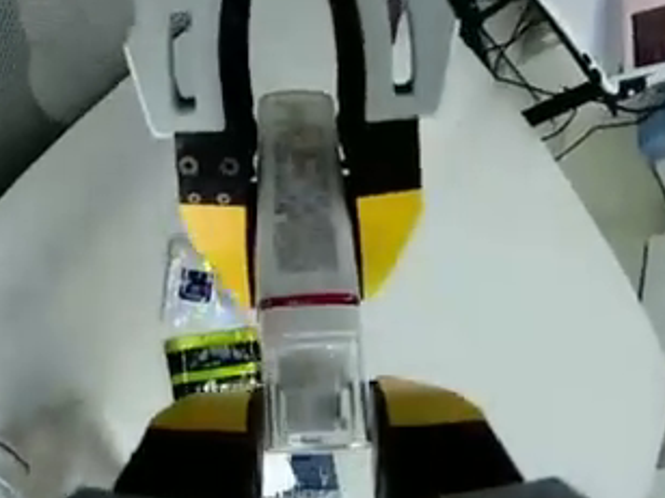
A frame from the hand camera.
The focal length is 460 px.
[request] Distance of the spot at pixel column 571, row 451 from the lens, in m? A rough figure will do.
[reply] ~0.54 meters
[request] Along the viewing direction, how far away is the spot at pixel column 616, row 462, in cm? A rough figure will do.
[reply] ~62 centimeters
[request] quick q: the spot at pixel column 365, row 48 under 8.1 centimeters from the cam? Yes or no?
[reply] no
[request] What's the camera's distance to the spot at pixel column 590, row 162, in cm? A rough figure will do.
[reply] ~217 centimeters
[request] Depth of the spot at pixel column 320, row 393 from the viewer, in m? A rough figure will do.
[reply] ~0.11 meters
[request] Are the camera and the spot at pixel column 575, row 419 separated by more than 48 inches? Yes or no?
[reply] no
